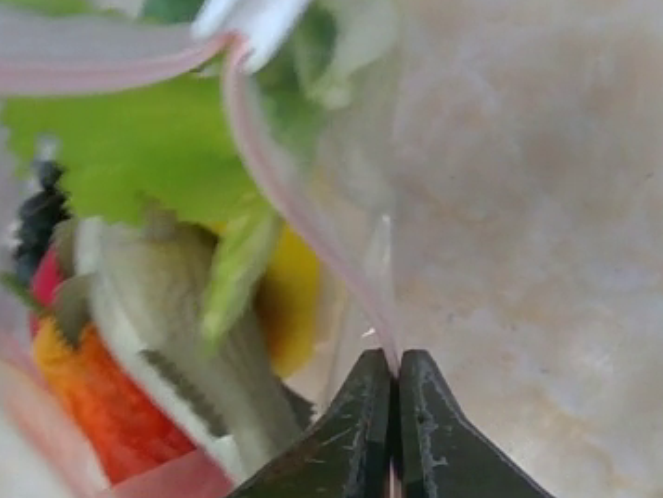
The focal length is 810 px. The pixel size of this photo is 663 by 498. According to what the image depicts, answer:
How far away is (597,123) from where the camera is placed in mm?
329

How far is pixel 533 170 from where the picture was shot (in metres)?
0.339

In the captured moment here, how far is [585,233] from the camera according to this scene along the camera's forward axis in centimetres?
32.5

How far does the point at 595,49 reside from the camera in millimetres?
333

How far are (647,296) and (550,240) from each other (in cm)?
4.6

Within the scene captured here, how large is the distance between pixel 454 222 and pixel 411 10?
0.339ft

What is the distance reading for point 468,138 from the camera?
354 mm

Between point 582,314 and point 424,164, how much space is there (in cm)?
9.8

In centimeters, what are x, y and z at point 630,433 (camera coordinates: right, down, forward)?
(11.9, 7.4, 30.8)

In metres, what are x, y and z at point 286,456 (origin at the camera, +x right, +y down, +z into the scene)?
(-0.005, 0.024, 0.095)

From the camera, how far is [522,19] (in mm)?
350

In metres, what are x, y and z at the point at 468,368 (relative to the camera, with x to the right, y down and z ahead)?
(0.060, 0.051, 0.341)

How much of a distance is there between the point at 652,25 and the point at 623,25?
1.2cm

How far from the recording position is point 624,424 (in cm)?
30.9

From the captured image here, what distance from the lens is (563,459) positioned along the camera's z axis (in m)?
0.318

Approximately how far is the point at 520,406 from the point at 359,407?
9.27 inches

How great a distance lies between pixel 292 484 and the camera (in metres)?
0.085

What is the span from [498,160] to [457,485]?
27.7 cm
